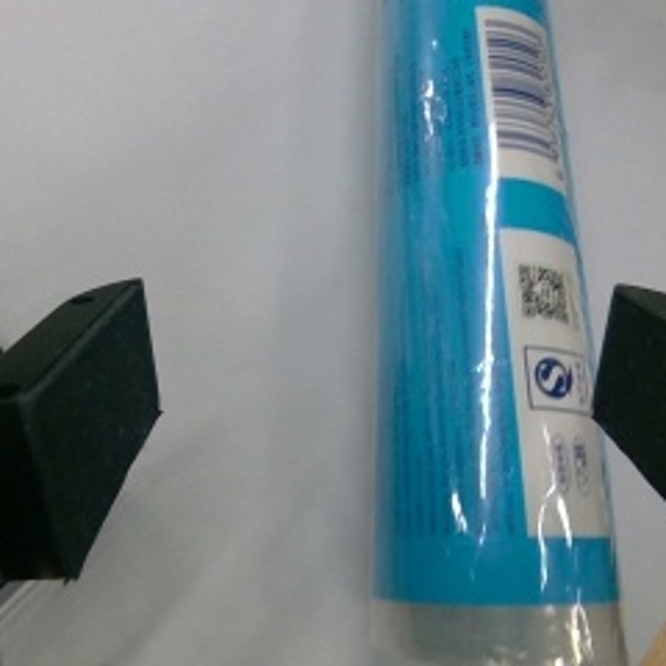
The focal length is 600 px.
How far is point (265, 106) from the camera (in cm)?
23.4
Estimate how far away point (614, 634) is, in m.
0.13
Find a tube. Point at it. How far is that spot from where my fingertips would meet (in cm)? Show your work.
Where the fingertips would meet: at (362, 307), depth ≈ 10.8 cm
Tube: at (470, 345), depth ≈ 14.7 cm
Ahead = object depth - fingertip depth = 14.7 - 10.8 = 3.9 cm
Right of the fingertips ≈ 2.8 cm
Down from the fingertips ≈ 0.8 cm
Straight-line distance = √(ahead² + right² + down²) = √(3.9² + 2.8² + 0.8²) = 4.9 cm
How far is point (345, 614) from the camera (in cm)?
17.9
